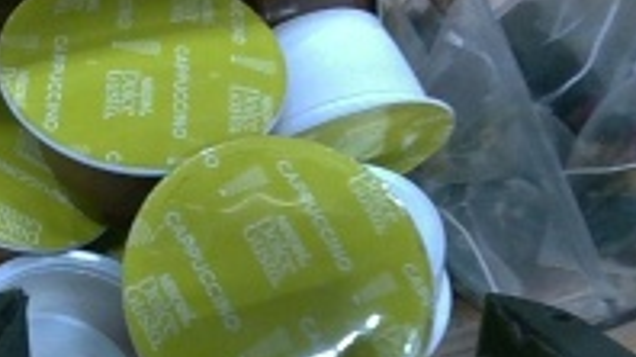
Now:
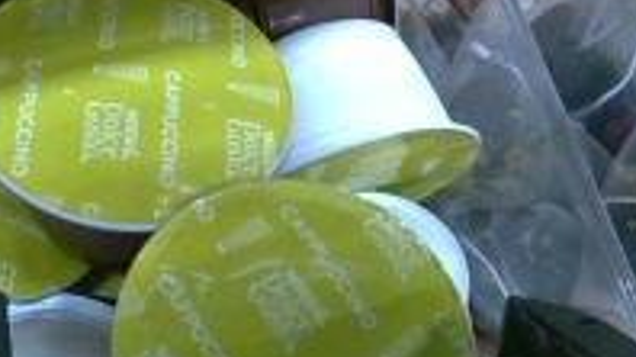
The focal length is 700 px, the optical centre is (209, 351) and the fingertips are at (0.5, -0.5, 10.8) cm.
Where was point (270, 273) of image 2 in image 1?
[263, 217]
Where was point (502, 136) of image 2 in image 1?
[475, 115]
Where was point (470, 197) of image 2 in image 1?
[448, 173]
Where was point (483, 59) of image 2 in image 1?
[458, 47]
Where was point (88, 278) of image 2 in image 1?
[104, 237]
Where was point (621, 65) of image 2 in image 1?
[583, 55]
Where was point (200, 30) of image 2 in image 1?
[205, 14]
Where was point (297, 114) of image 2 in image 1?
[291, 87]
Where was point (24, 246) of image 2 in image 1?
[47, 206]
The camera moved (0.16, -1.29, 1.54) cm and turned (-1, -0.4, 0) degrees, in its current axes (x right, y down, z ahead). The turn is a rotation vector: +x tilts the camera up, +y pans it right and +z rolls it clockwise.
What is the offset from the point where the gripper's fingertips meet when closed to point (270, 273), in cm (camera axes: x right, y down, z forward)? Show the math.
Match in image 1: (263, 217)
Lens distortion: small
With the camera's turn undone = (263, 217) rotated by (1, 0.4, 0) degrees = (268, 204)
Shift in y = 204 − 273 = -69 px
Pixels from centre = 204 − 351 = -147 px
Depth = (focal length × move down − pixels from centre × move ahead) / shift = (700 × (-1.29) − (-147) × 1.54) / (-69) = (-903 − (-226.38)) / (-69) = -676.62 / (-69) = 9.8 cm
Right of the camera = (x − centre x) × depth / focal length = (270 − 209) × 9.8 / 700 = 0.9 cm
Down from the camera = (y − centre y) × depth / focal length = (273 − 351) × 9.8 / 700 = -1.1 cm
Offset = (right, down, depth) − fingertips = (0.9, -1.1, 9.8) − (0.5, -0.5, 10.8) = (0.4, -0.6, -1.0) cm
Would closing now pinch that exact spot? yes
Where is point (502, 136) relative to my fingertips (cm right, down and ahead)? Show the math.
Match in image 1: (475, 115)
Lens distortion: small
With the camera's turn undone = (475, 115) rotated by (1, 0.4, 0) degrees = (482, 101)
Shift in y = 101 − 136 = -35 px
Pixels from centre = 101 − 351 = -250 px
Depth = (focal length × move down − pixels from centre × move ahead) / shift = (700 × (-1.29) − (-250) × 1.54) / (-35) = (-903 − (-385)) / (-35) = -518 / (-35) = 14.8 cm
Right of the camera = (x − centre x) × depth / focal length = (502 − 209) × 14.8 / 700 = 6.2 cm
Down from the camera = (y − centre y) × depth / focal length = (136 − 351) × 14.8 / 700 = -4.5 cm
Offset = (right, down, depth) − fingertips = (6.2, -4.5, 14.8) − (0.5, -0.5, 10.8) = (5.7, -4.0, 4.0) cm
Would closing now pinch that exact spot? no
